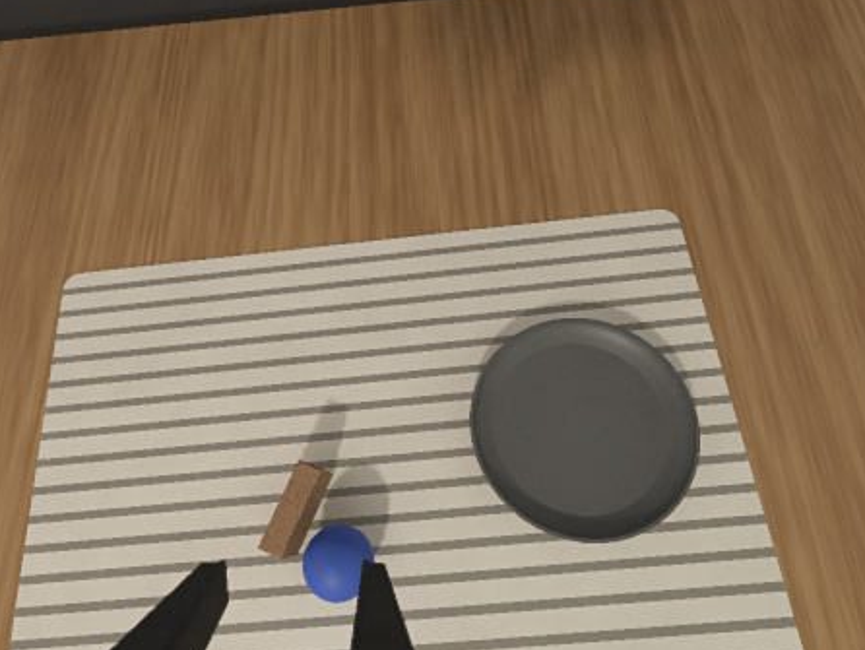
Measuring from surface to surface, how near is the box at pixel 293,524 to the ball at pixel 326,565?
0.008m

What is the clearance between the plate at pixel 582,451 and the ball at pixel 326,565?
0.075m

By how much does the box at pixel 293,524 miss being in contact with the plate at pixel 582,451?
0.087m

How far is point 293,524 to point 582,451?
0.173m

